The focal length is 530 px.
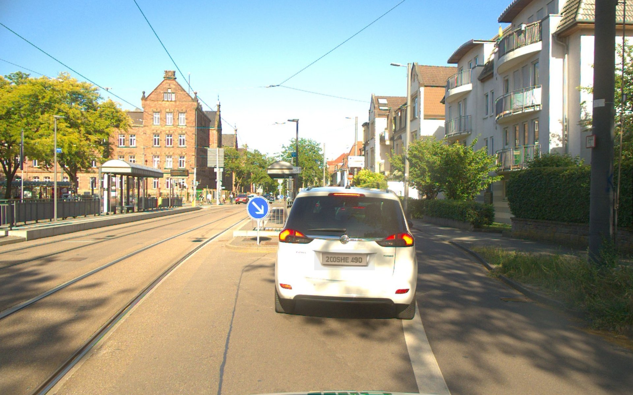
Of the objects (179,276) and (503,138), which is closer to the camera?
(179,276)

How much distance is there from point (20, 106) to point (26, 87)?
2694 millimetres

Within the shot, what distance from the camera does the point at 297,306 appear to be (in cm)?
627

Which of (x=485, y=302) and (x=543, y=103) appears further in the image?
(x=543, y=103)

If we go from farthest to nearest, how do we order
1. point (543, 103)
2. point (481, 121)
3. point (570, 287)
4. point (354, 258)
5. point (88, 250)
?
1. point (481, 121)
2. point (543, 103)
3. point (88, 250)
4. point (570, 287)
5. point (354, 258)

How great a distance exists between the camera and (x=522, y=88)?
2795 centimetres

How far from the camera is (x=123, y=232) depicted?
21.5m

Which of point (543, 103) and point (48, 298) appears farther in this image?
point (543, 103)

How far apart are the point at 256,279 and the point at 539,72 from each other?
2131 cm

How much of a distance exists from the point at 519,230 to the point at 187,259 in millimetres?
11926

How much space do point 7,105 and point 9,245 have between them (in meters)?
42.2

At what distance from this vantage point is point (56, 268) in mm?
11073

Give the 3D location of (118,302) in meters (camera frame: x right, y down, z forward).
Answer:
(-2.91, 1.48, 7.63)

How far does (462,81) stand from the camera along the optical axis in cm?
4025

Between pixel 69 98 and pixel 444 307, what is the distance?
55950 millimetres

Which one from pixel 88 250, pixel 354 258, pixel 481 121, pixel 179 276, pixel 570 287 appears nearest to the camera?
pixel 354 258

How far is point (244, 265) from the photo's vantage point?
1158cm

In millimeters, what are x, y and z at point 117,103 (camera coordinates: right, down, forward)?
(-21443, -9109, 55825)

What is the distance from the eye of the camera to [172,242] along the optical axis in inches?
674

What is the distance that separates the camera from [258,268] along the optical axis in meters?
11.1

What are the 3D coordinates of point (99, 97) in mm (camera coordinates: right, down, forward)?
(-23352, -9686, 55862)

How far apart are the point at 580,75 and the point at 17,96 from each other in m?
49.2

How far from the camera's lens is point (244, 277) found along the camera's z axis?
9799 mm
